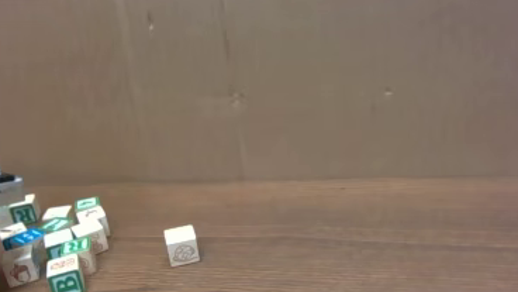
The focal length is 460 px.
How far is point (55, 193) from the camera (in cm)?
70.5
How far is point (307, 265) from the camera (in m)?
0.444
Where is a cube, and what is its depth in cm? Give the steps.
Location: (180, 243)
Opposite edges: (178, 227), (185, 263)
Size in pixels = sqrt((185 - 178)**2 + (263 - 227)**2) = 37 px
True size ~ 3.8 cm
Depth = focal length * true size / size in pixels = 460 * 3.8 / 37 = 47.2 cm
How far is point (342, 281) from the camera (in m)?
0.416
